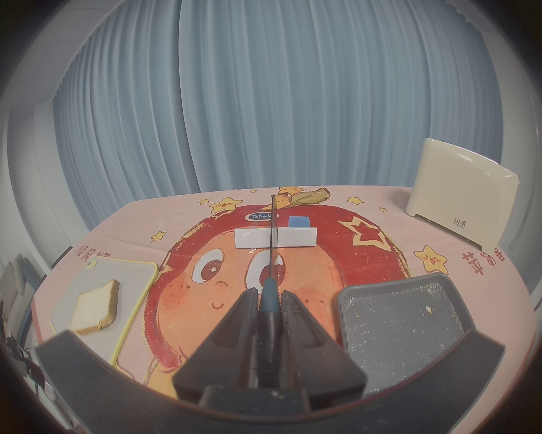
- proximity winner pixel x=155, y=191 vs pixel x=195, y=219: pixel x=195, y=219
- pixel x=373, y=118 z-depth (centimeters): 61.6
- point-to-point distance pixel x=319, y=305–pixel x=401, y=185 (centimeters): 108.2
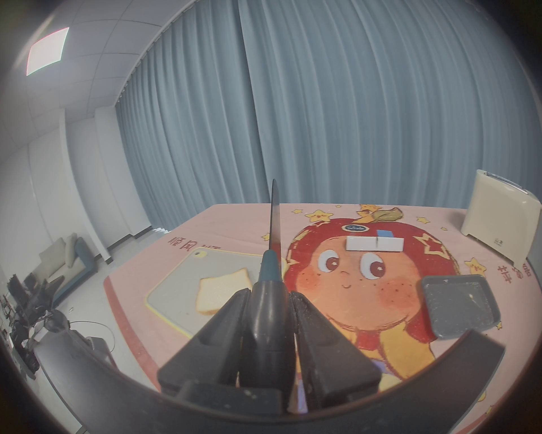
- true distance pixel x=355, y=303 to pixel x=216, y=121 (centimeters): 134.2
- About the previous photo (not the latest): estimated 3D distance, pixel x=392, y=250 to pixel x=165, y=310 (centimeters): 30.9
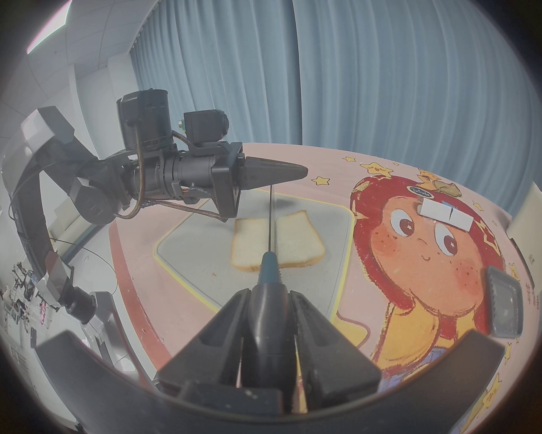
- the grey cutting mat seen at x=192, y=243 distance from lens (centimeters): 18.9
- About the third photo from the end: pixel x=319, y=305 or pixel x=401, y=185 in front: pixel x=319, y=305
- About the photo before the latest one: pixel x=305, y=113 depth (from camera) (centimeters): 79.9
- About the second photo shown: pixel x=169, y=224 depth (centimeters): 216.9
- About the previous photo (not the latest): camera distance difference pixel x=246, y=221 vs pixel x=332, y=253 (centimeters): 19.6
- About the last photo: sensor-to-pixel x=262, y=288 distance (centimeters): 6.8
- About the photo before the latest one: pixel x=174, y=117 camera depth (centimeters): 112.2
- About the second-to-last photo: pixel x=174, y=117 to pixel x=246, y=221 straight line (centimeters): 150.0
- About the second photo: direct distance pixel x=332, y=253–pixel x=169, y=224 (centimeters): 264.6
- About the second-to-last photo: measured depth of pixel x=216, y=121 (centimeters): 100.6
